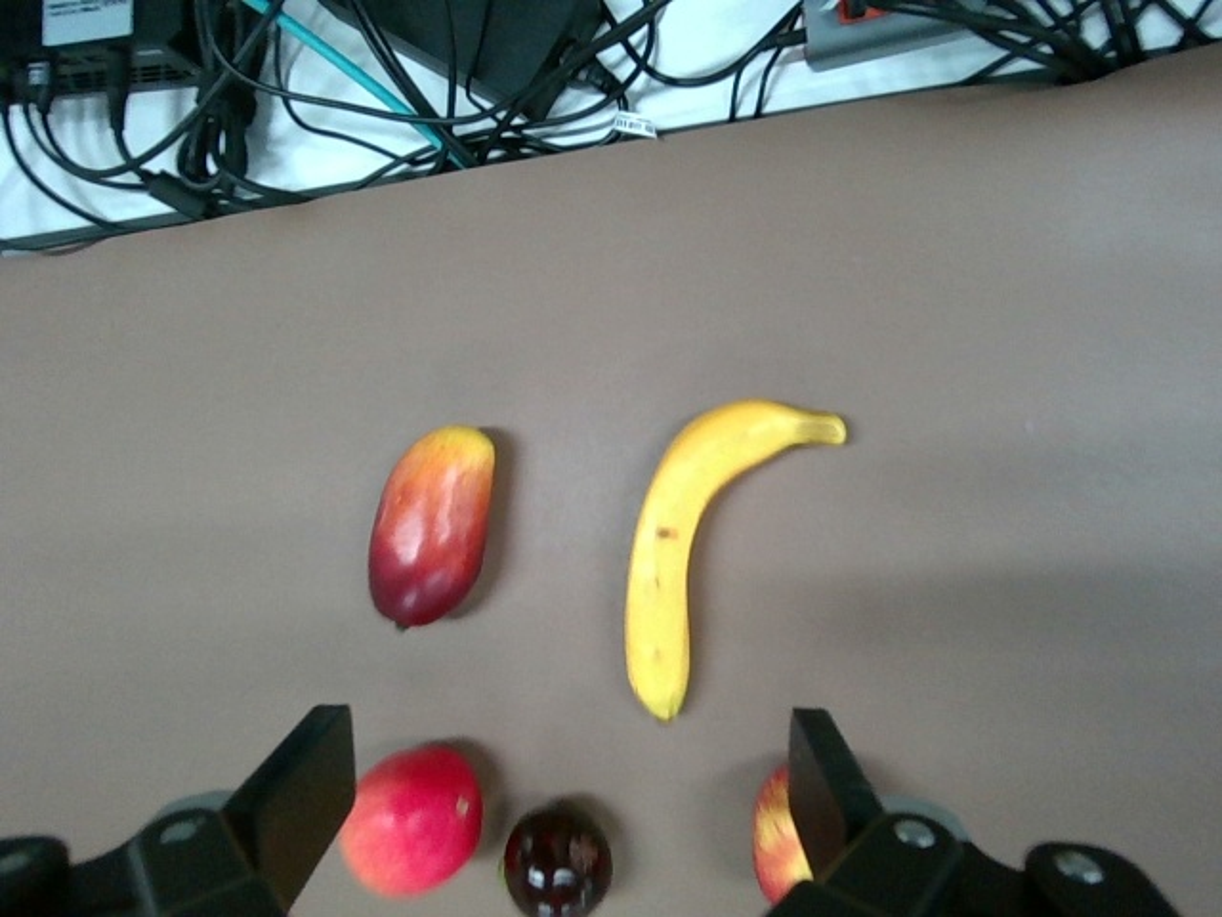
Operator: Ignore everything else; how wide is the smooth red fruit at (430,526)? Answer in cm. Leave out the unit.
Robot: 6.0
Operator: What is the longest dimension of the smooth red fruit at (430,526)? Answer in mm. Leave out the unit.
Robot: 114
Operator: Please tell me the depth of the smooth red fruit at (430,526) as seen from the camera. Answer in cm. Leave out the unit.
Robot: 40.9
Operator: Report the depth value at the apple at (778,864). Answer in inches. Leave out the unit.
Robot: 13.8
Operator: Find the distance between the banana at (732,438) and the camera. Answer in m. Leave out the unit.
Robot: 0.394
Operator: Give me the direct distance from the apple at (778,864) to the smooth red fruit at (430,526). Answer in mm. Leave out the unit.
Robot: 246
